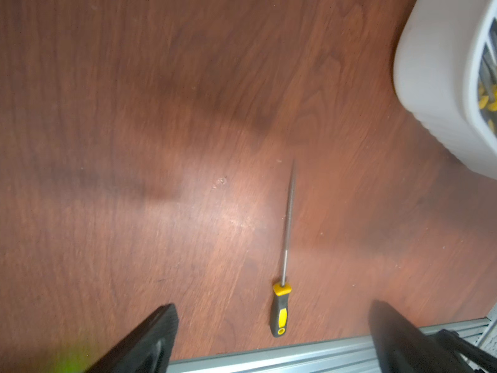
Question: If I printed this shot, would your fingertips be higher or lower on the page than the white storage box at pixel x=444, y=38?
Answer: The fingertips are lower in the shot.

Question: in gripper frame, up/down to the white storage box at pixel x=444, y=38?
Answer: In the gripper's frame, the white storage box sits relative to its pointing line, up or down, at 0.108 meters up.

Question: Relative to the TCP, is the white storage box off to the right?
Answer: yes

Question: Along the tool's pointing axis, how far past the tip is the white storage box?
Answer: Measured along the approach axis, the fingertips are short of the white storage box by 0.085 meters.

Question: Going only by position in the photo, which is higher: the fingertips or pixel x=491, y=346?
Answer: In the photo, the fingertips appear higher than pixel x=491, y=346.

